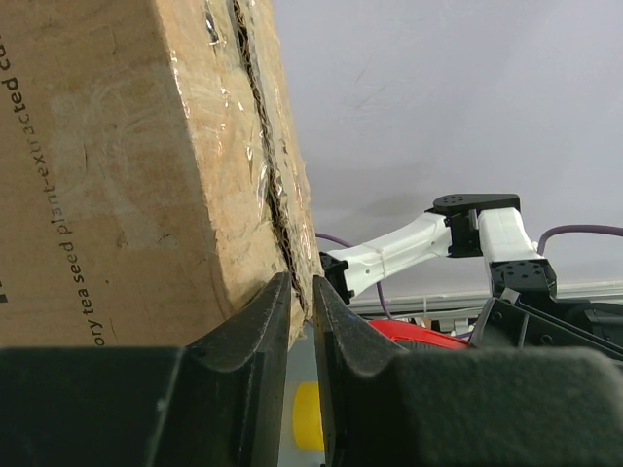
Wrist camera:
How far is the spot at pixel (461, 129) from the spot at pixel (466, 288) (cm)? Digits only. 34.3
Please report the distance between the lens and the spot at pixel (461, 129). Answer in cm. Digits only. 68.5
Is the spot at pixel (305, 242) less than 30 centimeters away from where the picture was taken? yes
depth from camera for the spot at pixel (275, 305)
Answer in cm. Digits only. 10.9
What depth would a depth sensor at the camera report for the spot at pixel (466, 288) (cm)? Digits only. 82.6
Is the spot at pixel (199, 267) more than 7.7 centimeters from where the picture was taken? yes
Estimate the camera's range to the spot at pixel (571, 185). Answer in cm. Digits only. 68.4
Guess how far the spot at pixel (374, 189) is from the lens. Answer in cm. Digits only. 77.5
